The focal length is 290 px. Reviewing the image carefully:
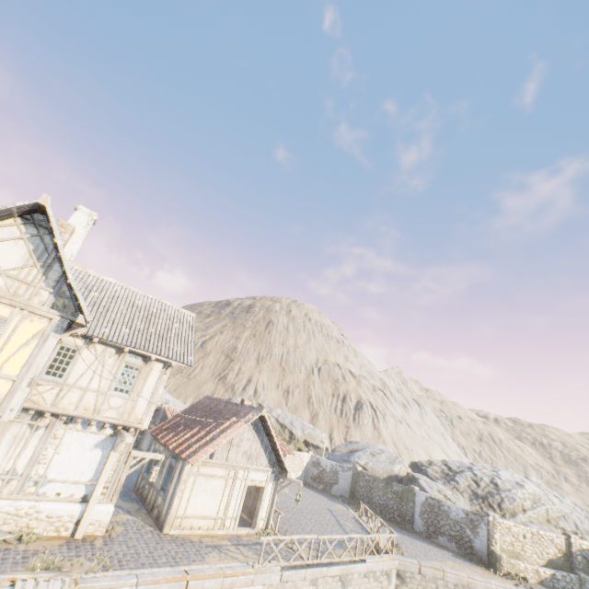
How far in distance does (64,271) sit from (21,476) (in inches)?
318

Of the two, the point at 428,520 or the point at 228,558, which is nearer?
the point at 228,558

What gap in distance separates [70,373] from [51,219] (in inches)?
245

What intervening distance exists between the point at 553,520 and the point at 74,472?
38695 millimetres

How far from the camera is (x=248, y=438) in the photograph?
53.6ft

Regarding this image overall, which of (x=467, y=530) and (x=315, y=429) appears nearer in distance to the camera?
(x=467, y=530)

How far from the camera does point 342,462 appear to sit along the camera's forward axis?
33.4 m

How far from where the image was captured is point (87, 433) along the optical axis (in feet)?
39.5

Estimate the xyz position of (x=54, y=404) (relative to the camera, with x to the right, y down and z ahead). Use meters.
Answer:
(-9.06, 4.15, 11.12)

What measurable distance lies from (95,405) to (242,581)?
896cm

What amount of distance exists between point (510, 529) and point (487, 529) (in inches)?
69.9

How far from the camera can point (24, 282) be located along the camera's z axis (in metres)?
8.80

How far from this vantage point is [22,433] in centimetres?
1089

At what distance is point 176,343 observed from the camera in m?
14.7

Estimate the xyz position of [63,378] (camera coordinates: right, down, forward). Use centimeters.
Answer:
(-898, 327, 1142)

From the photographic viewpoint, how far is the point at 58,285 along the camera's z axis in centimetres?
927

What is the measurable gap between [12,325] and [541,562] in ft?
111

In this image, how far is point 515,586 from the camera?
17.6 meters

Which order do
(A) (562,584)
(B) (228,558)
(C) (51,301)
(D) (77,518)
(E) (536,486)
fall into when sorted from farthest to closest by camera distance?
(E) (536,486)
(A) (562,584)
(B) (228,558)
(D) (77,518)
(C) (51,301)

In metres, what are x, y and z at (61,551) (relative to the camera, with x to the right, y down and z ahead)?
(-7.93, 8.75, 10.02)

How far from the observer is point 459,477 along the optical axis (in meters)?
31.0

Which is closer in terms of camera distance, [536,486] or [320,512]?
[320,512]

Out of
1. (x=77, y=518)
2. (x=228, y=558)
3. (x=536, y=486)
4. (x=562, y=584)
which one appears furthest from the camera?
(x=536, y=486)
